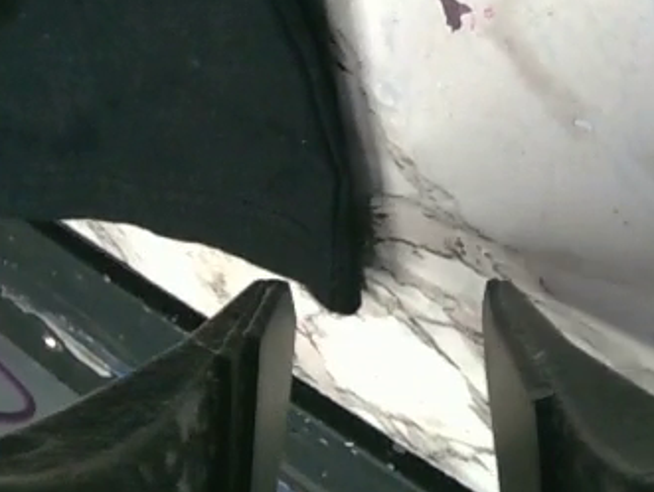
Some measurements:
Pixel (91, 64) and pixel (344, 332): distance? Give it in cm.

9.5 cm

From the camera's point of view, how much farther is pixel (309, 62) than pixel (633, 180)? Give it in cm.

3.1 cm

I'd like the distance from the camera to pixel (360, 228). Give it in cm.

17.9 cm

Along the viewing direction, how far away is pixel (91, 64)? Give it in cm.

20.0 cm

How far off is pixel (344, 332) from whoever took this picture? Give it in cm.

21.4 cm

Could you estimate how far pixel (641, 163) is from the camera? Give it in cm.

11.9 cm

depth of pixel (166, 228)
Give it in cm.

22.5 cm

